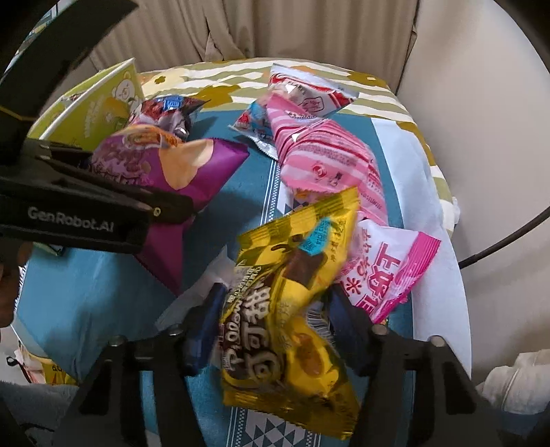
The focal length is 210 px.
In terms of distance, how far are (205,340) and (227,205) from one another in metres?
0.143

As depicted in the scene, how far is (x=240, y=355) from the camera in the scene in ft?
0.262

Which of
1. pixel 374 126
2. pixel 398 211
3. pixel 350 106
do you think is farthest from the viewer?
pixel 350 106

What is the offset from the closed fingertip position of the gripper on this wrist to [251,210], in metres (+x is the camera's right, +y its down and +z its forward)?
(-0.024, -0.059, 0.066)

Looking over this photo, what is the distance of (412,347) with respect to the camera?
6.4 centimetres

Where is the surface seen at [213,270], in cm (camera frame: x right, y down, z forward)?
(-4.9, 2.7, 15.8)

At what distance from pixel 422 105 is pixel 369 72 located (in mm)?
432

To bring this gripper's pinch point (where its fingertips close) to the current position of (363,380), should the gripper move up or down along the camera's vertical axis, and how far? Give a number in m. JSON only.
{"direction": "down", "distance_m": 0.070}

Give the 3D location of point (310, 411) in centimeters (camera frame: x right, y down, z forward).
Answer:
(1.5, 7.7, 6.7)

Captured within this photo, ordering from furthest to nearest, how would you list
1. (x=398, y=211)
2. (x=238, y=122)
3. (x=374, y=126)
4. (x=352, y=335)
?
(x=374, y=126)
(x=238, y=122)
(x=398, y=211)
(x=352, y=335)

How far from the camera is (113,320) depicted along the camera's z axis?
0.139 m

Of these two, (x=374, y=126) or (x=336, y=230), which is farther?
(x=374, y=126)

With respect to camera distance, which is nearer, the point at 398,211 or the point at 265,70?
the point at 398,211

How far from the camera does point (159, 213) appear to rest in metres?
0.102

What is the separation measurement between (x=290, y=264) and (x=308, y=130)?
10.3 centimetres

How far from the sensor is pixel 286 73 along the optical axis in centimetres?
19.2

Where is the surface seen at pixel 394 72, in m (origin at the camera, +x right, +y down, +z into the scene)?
(0.677, -0.930, 0.792)

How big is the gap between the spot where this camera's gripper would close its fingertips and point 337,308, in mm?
45

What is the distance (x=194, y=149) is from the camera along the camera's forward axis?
0.126 meters

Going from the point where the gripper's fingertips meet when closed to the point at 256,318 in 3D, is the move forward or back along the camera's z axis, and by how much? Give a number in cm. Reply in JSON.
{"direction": "back", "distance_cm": 4.6}

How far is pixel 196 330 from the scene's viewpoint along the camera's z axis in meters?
0.076

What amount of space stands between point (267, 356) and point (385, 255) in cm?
9.8

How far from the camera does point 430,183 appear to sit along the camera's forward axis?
16.0cm

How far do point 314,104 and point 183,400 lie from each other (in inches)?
9.20

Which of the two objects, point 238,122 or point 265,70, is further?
point 265,70

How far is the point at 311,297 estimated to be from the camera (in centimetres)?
8.5

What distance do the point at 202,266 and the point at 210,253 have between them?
14mm
